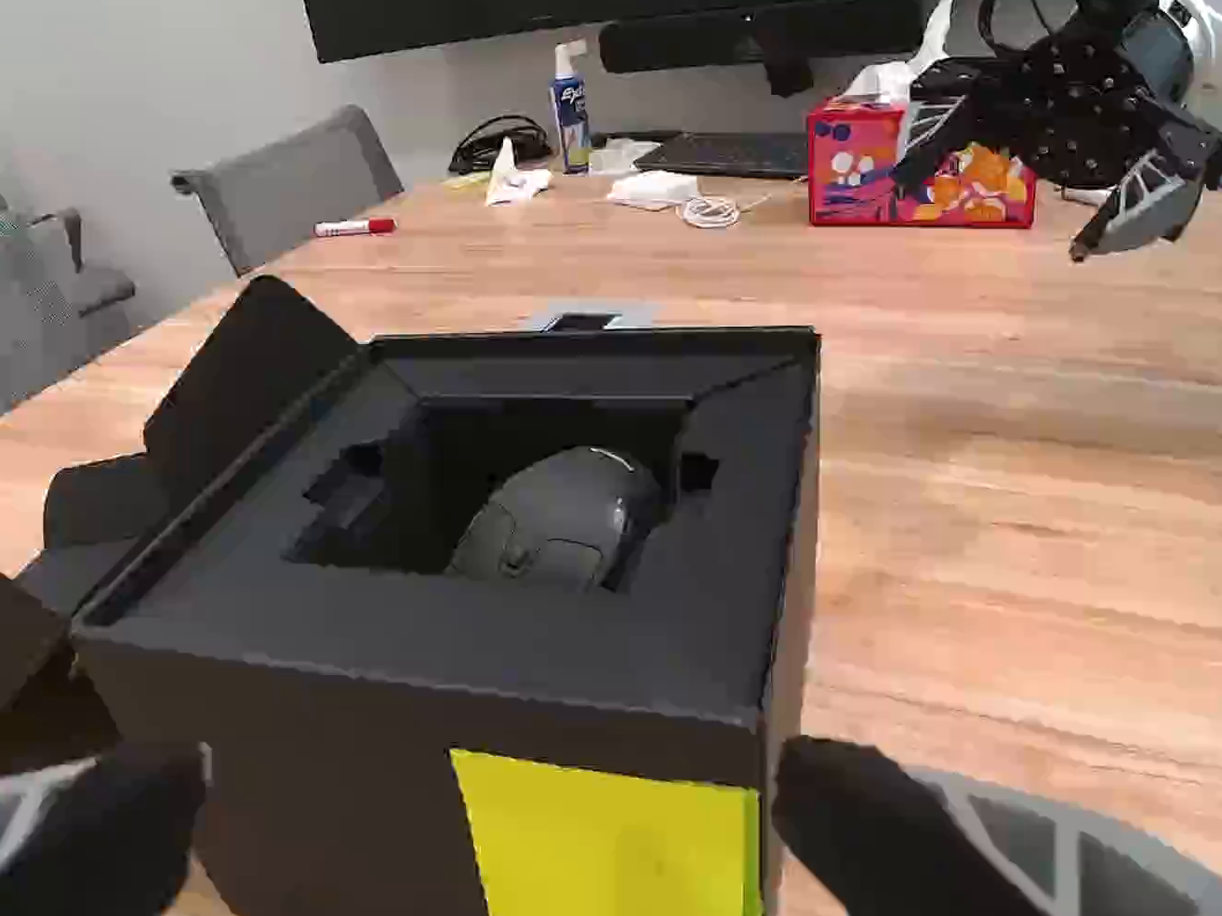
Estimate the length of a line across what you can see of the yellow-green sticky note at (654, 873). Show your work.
Actual span ~ 7.9 cm
Edges: (473, 848), (758, 888)
Span in the image = sqrt((758 - 473)**2 + (888 - 848)**2) = 288 px
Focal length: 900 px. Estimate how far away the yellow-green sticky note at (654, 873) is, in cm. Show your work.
Distance = focal length * actual span / span in the image = 900 * 7.9 / 288 = 24.7 cm
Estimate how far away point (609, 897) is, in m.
0.245
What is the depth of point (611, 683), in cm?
22.5
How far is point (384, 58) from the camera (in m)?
1.662
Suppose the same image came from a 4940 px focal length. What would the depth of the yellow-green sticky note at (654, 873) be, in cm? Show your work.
Distance = focal length * actual span / span in the image = 4940 * 7.9 / 288 = 135.5 cm
